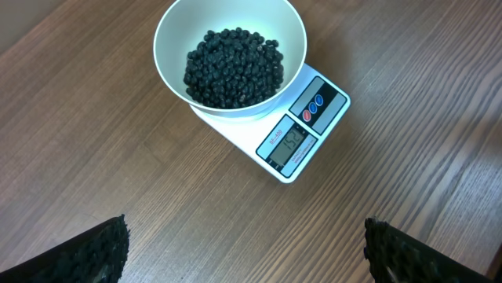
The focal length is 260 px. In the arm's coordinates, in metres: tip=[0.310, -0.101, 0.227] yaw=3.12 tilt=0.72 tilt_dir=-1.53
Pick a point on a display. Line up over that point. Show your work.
Display: pixel (288, 145)
Spot straight below the gripper: (260, 217)
Offset right in the image: about 0.037 m
Offset up in the image: about 0.091 m
Image right, in the arm's axes = (cos(yaw), sin(yaw)) = (cos(3.12), sin(3.12)) = (-1.000, 0.022)
Image up, in the arm's axes = (-sin(yaw), cos(yaw)) = (-0.022, -1.000)
Move = offset right * image right + offset up * image up = 0.037 * (-1.000, 0.022) + 0.091 * (-0.022, -1.000) = (-0.039, -0.090) m
Target = tip + move = (0.310, -0.101) + (-0.039, -0.090) = (0.271, -0.191) m
Length of the move = sqrt((-0.039)^2 + (-0.090)^2) = 0.098 m
Lined up already (within 0.02 m)? 0.098 >= 0.02, so no
